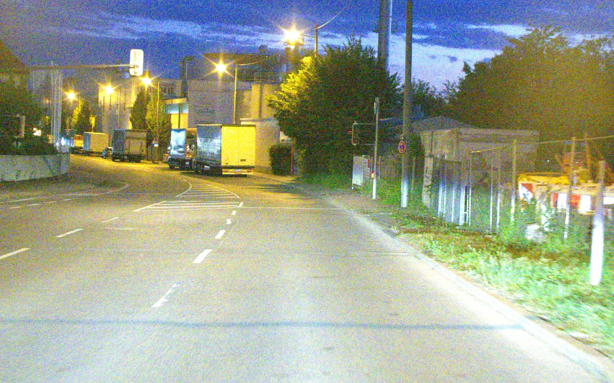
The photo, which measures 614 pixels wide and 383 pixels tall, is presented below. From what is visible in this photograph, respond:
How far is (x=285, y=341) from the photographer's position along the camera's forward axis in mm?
10387

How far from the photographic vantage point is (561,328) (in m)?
10.8

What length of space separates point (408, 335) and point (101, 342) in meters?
2.79

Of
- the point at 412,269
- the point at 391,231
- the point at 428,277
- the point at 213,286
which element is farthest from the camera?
the point at 391,231

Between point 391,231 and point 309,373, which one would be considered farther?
point 391,231

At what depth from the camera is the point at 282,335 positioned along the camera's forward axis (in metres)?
10.7

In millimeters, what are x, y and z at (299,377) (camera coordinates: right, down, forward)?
(-52, 1335, 8556)

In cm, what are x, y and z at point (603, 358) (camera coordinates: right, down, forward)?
(227, 128, 911)

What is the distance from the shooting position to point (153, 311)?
12235 millimetres

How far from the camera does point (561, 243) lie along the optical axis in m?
18.0

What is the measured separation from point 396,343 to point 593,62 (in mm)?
51821

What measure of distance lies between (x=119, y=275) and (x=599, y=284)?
6.61 m

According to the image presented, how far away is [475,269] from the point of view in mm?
16638

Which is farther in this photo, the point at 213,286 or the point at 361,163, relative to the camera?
the point at 361,163

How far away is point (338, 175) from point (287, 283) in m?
53.3

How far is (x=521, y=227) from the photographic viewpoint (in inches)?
843

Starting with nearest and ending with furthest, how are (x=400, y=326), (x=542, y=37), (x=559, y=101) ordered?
(x=400, y=326) < (x=559, y=101) < (x=542, y=37)

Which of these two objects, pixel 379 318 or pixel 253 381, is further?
pixel 379 318

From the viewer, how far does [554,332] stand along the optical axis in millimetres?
10554

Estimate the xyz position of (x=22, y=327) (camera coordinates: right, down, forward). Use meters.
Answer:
(-2.63, 1.25, 10.99)

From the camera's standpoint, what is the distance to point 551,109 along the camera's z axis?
2440 inches

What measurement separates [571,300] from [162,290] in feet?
16.2

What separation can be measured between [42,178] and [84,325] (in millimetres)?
49586
